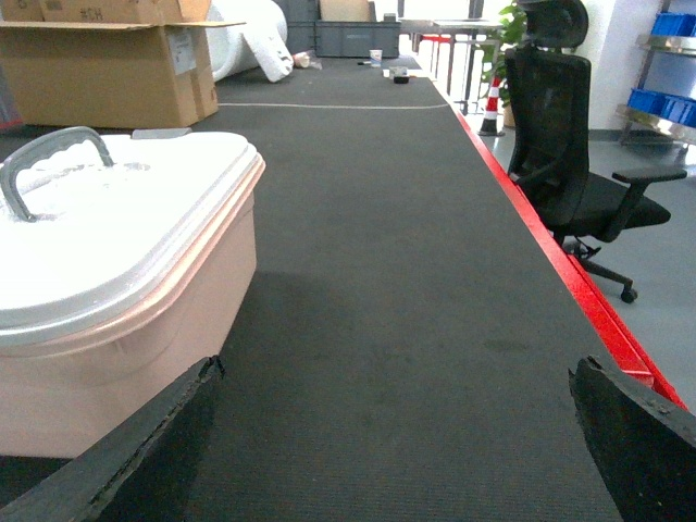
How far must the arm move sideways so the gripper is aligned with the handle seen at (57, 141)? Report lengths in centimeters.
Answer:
24.4 centimeters to the left.
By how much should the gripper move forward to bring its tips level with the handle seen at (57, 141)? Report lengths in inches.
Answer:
10.3 inches.
